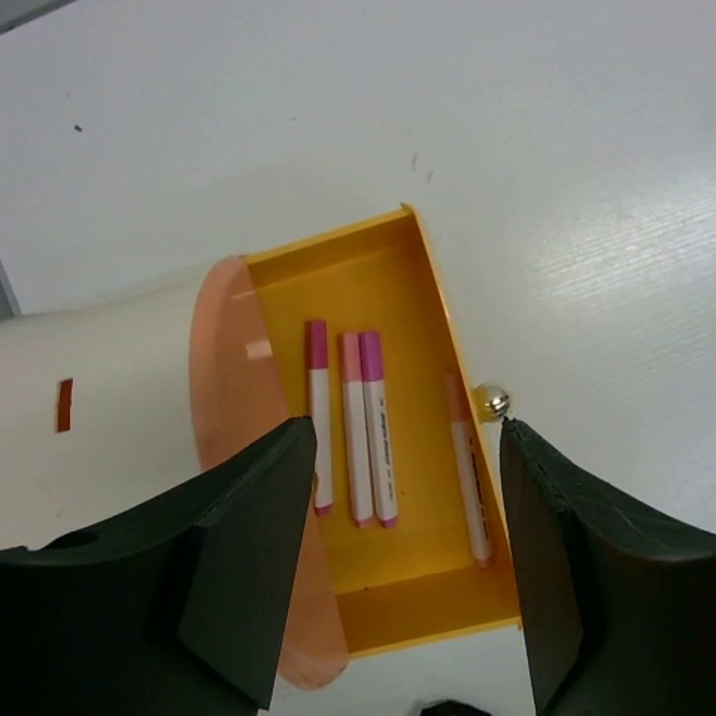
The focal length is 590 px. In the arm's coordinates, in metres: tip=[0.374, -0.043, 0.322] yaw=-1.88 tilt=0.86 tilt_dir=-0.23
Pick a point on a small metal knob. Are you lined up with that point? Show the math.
Small metal knob: pixel (494, 399)
Going straight down, the gripper lands at: (446, 384)
Error right in the image ≈ 0.027 m
Error up in the image ≈ -0.006 m
Image right, in the arm's axes = (cos(yaw), sin(yaw)) = (cos(-1.88), sin(-1.88)) = (-0.304, -0.953)
Image up, in the arm's axes = (-sin(yaw), cos(yaw)) = (0.953, -0.304)
Move = error right × image right + error up × image up = 0.027 × (-0.304, -0.953) + (-0.006) × (0.953, -0.304) = (-0.014, -0.024) m
Target = tip + move = (0.374, -0.043) + (-0.014, -0.024) = (0.360, -0.067) m
Distance to move = √((-0.014)² + (-0.024)²) = 0.028 m
Lined up (within 0.02 m)? 0.028 ≥ 0.02, so no
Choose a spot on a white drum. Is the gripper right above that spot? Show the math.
White drum: pixel (79, 373)
Going straight down, the gripper lands at: (446, 384)
Error right in the image ≈ -0.142 m
Error up in the image ≈ 0.013 m
Image right, in the arm's axes = (cos(yaw), sin(yaw)) = (cos(-1.88), sin(-1.88)) = (-0.304, -0.953)
Image up, in the arm's axes = (-sin(yaw), cos(yaw)) = (0.953, -0.304)
Move = error right × image right + error up × image up = -0.142 × (-0.304, -0.953) + 0.013 × (0.953, -0.304) = (0.056, 0.131) m
Target = tip + move = (0.374, -0.043) + (0.056, 0.131) = (0.430, 0.088) m
Distance to move = √(0.056² + 0.131²) = 0.142 m
Lined up (within 0.02 m)? 0.142 ≥ 0.02, so no
